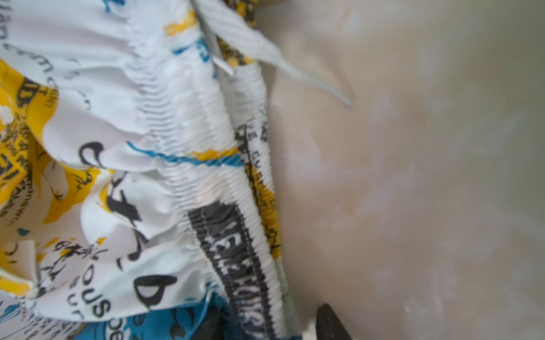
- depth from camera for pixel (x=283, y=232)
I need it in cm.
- 8.9 cm
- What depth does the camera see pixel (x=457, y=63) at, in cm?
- 6.8 cm
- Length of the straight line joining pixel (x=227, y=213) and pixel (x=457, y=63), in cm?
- 7.7 cm
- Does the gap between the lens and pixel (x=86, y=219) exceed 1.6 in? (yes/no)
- yes
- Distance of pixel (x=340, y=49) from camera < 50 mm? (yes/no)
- no
